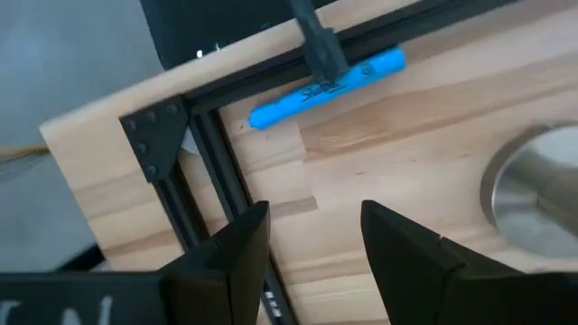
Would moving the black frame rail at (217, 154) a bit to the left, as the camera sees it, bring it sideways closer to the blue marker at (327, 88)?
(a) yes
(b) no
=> (b) no
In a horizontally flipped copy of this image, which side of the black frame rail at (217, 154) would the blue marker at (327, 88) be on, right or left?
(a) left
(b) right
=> (a) left
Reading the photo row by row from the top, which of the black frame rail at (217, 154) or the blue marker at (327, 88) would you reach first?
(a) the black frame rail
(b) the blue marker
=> (b) the blue marker
